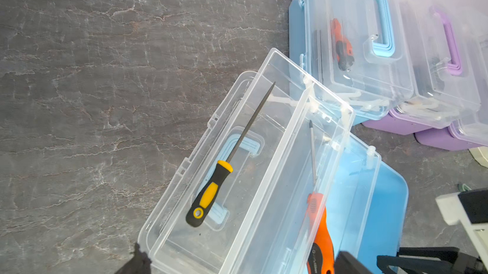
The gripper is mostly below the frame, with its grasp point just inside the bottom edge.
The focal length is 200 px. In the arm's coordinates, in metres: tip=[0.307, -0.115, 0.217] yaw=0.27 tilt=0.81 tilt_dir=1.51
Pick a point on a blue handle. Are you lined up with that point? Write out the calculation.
Blue handle: pixel (384, 49)
Where the gripper would land, going straight down: (191, 230)
Error right in the picture ≈ 0.255 m
Error up in the picture ≈ 0.244 m
Picture right, in the arm's axes = (cos(yaw), sin(yaw)) = (cos(0.27), sin(0.27)) = (0.964, 0.267)
Picture up, in the arm's axes = (-sin(yaw), cos(yaw)) = (-0.267, 0.964)
Move = error right × picture right + error up × picture up = 0.255 × (0.964, 0.267) + 0.244 × (-0.267, 0.964) = (0.181, 0.303) m
New position = tip + move = (0.307, -0.115) + (0.181, 0.303) = (0.488, 0.188) m
Length of the move = √(0.181² + 0.303²) = 0.353 m
Lined up (within 0.02 m)? 0.353 ≥ 0.02, so no
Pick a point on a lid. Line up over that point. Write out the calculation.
Lid: pixel (356, 53)
Where the gripper would land, going straight down: (191, 230)
Error right in the picture ≈ 0.221 m
Error up in the picture ≈ 0.242 m
Picture right, in the arm's axes = (cos(yaw), sin(yaw)) = (cos(0.27), sin(0.27)) = (0.964, 0.267)
Picture up, in the arm's axes = (-sin(yaw), cos(yaw)) = (-0.267, 0.964)
Move = error right × picture right + error up × picture up = 0.221 × (0.964, 0.267) + 0.242 × (-0.267, 0.964) = (0.148, 0.292) m
New position = tip + move = (0.307, -0.115) + (0.148, 0.292) = (0.455, 0.177) m
Length of the move = √(0.148² + 0.292²) = 0.327 m
Lined up before moving (within 0.02 m)? 0.327 ≥ 0.02, so no
